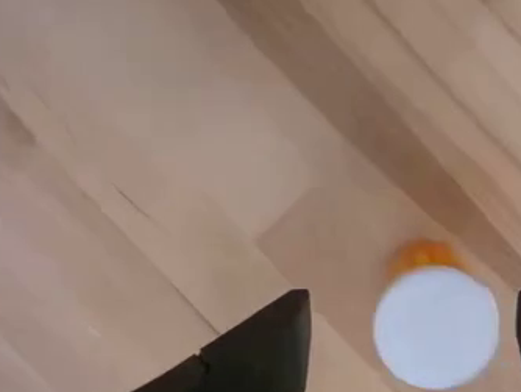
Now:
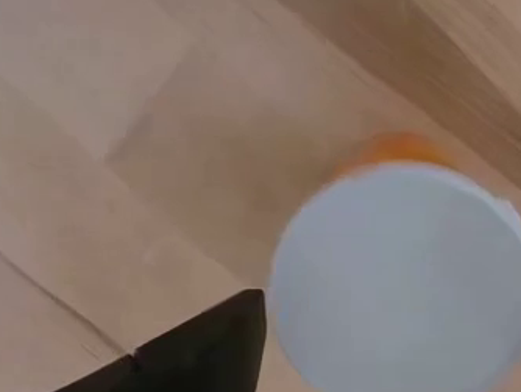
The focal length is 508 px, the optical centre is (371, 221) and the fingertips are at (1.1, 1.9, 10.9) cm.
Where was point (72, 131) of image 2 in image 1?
[238, 221]
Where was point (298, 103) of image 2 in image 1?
[373, 217]
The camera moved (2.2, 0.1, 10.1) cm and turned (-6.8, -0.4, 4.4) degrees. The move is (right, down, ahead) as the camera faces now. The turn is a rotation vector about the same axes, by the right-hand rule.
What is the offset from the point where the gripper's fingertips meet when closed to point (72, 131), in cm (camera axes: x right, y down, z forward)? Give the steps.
In image 1: (238, 221)
Lens distortion: small
Without the rotation = (238, 221) rotated by (6.8, 0.4, -4.4) degrees = (239, 171)
Disparity in x = 239 - 72 = 167 px
Pixels from centre = 239 - 371 = -132 px
Depth = (focal length * move right - pixels from centre * move ahead) / disparity = (508 * 2.2 - (-132) * 10.1) / 167 = (1117.6 - (-1333.2)) / 167 = 2450.8 / 167 = 14.7 cm
Right of the camera = (x - centre x) * depth / focal length = (72 - 371) * 14.7 / 508 = -8.7 cm
Down from the camera = (y - centre y) * depth / focal length = (131 - 221) * 14.7 / 508 = -2.6 cm
Offset = (right, down, depth) - fingertips = (-8.7, -2.6, 14.7) - (1.1, 1.9, 10.9) = (-9.8, -4.5, 3.8) cm
Would closing now pinch that exact spot? no
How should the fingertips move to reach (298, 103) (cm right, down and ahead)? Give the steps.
In image 1: (373, 217)
Lens distortion: small
Without the rotation = (373, 217) rotated by (6.8, 0.4, -4.4) degrees = (374, 156)
Disparity in x = 374 - 298 = 76 px
Pixels from centre = 374 - 371 = 3 px
Depth = (focal length * move right - pixels from centre * move ahead) / disparity = (508 * 2.2 - 3 * 10.1) / 76 = (1117.6 - 30.3) / 76 = 1087.3 / 76 = 14.3 cm
Right of the camera = (x - centre x) * depth / focal length = (298 - 371) * 14.3 / 508 = -2.1 cm
Down from the camera = (y - centre y) * depth / focal length = (103 - 221) * 14.3 / 508 = -3.3 cm
Offset = (right, down, depth) - fingertips = (-2.1, -3.3, 14.3) - (1.1, 1.9, 10.9) = (-3.2, -5.2, 3.4) cm
Would closing now pinch that exact spot? no
